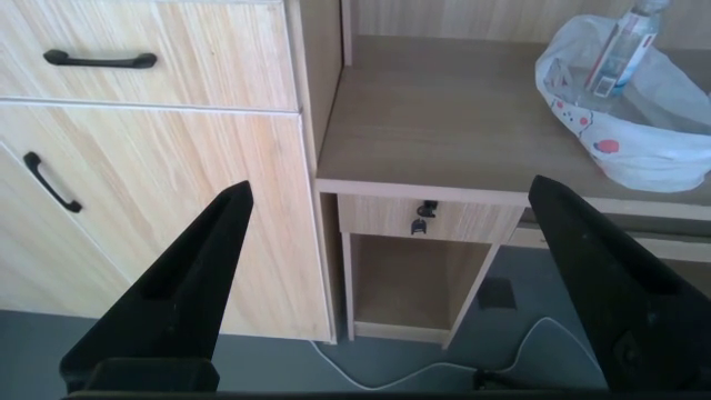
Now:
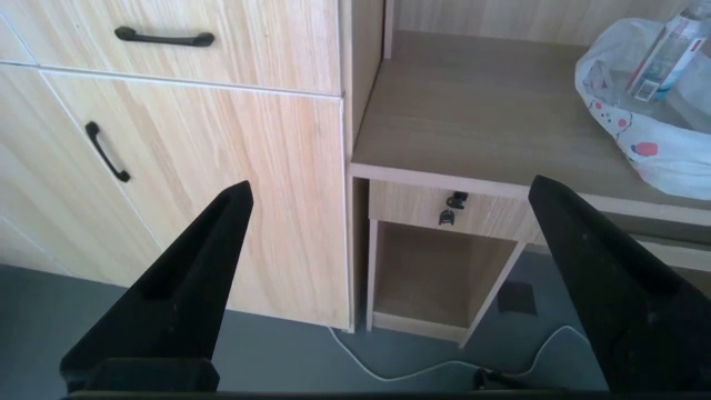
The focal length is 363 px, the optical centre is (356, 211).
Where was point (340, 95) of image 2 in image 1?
[298, 110]
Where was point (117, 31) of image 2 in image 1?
[46, 55]
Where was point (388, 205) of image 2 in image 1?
[358, 217]
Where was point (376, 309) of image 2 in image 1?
[356, 319]
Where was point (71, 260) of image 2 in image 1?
[28, 296]
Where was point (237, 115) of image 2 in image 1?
[190, 136]
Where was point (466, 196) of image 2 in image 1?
[436, 204]
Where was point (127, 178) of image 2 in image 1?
[78, 208]
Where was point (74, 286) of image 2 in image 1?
[35, 321]
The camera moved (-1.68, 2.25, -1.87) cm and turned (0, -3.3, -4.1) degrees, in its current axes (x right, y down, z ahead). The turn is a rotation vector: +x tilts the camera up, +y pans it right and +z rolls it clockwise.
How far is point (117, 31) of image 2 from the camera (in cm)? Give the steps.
Match in image 1: (46, 55)
Lens distortion: small
Corrected for the turn = (46, 55) rotated by (0, 3.3, 4.1) degrees = (92, 42)
Parallax in x = 92 - 117 = -25 px
Pixels from centre = 92 - 356 = -264 px
Depth = (focal length × move right - pixels from centre × move ahead) / parallax = (363 × (-1.68) - (-264) × (-1.87)) / (-25) = (-609.84 - 493.68) / (-25) = -1103.52 / (-25) = 44.1 cm
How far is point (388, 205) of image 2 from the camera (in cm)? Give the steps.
Match in image 1: (358, 217)
Lens distortion: small
Corrected for the turn = (358, 217) rotated by (0, 3.3, 4.1) degrees = (378, 218)
Parallax in y = 218 - 205 = 13 px
Pixels from centre = 218 - 211 = 7 px
Depth = (focal length × move down - pixels from centre × move ahead) / parallax = (363 × 2.25 - 7 × (-1.87)) / 13 = (816.75 - (-13.09)) / 13 = 829.84 / 13 = 63.8 cm
